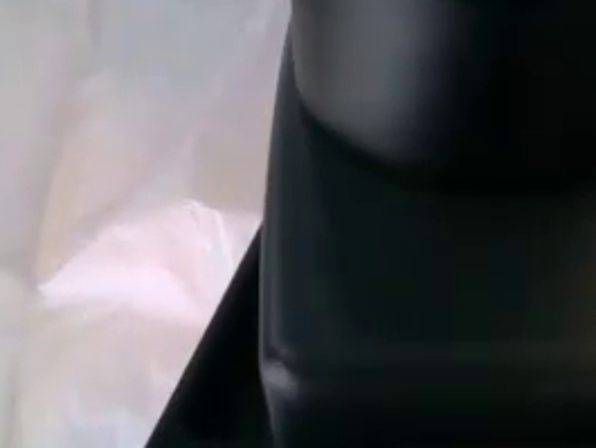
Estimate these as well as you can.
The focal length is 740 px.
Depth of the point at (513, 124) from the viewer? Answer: 6.0 cm.
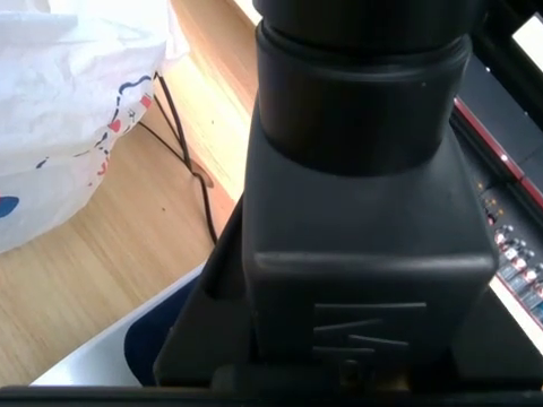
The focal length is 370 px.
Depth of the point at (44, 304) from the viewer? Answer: 15.3 cm.
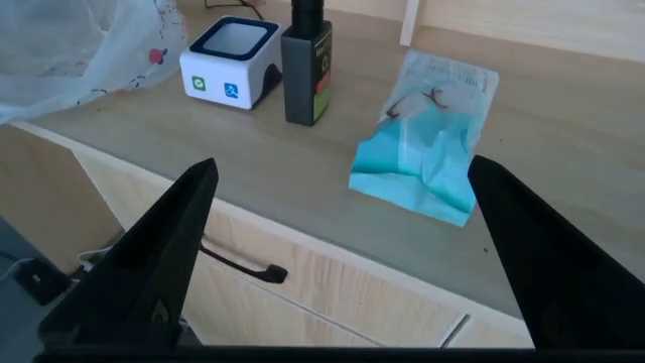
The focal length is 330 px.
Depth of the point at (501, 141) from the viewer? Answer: 34.2 cm.
